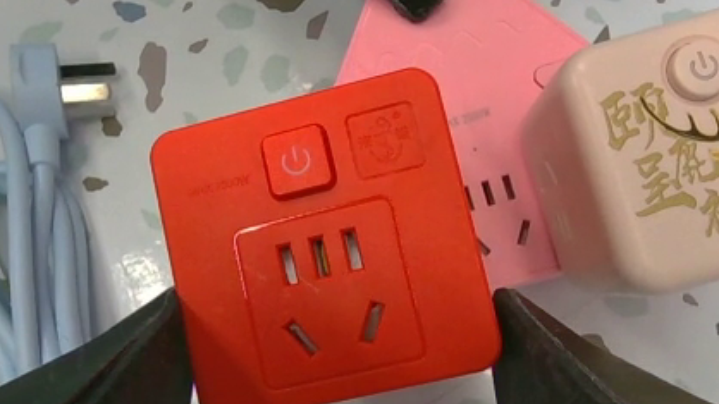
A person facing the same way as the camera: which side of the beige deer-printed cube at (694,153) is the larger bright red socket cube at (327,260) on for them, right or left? left
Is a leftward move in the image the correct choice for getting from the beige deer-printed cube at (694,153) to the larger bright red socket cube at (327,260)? yes
